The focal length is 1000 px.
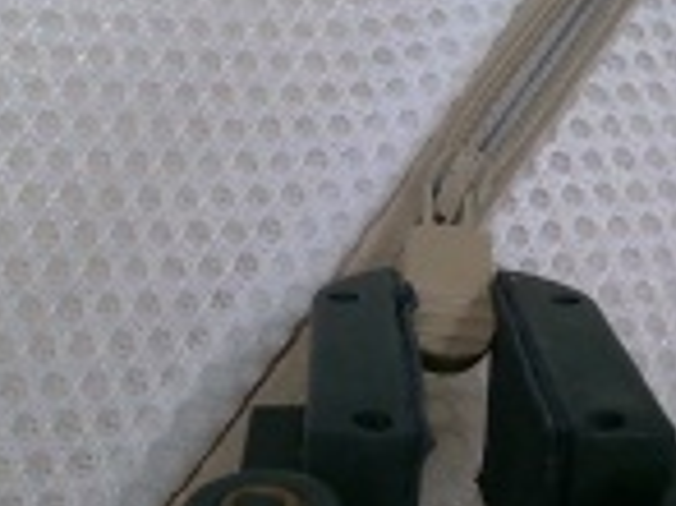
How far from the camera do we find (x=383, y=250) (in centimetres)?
12.8

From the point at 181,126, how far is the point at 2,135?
22 millimetres

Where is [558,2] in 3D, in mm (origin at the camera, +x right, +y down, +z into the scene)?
(31, -34, 141)

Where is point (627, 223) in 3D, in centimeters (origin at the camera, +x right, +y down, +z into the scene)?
(3.9, -0.4, 13.3)

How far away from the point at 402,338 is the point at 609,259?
5.3 centimetres

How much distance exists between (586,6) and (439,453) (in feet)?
0.22

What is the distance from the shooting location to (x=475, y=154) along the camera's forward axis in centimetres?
13.3

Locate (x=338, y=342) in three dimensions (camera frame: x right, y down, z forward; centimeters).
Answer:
(0.0, 0.8, 8.6)

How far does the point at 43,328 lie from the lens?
0.12 m

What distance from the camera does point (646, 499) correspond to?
7.3 centimetres

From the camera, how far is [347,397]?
0.08 m

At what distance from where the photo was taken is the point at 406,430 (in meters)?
0.07

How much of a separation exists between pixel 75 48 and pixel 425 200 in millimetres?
48

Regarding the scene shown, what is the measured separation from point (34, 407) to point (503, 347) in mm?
58

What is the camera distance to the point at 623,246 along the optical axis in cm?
13.2

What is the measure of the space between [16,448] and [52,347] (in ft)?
0.04

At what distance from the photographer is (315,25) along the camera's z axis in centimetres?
13.6

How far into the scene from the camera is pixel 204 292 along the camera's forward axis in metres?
0.12
